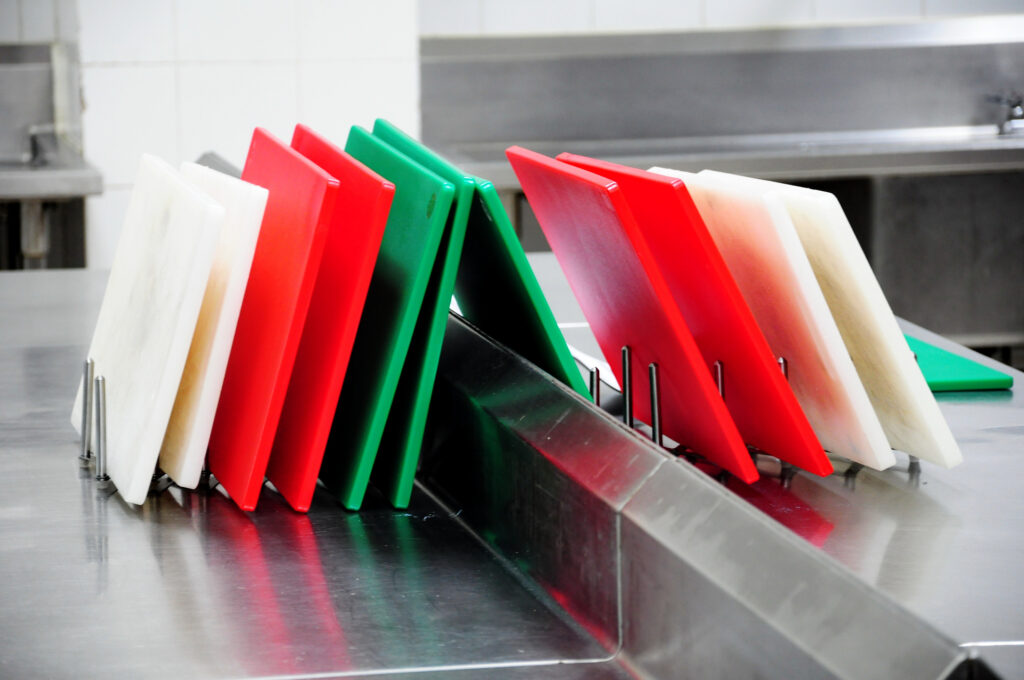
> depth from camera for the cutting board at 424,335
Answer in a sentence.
In camera coordinates, the cutting board at 424,335 has a depth of 1.60 m.
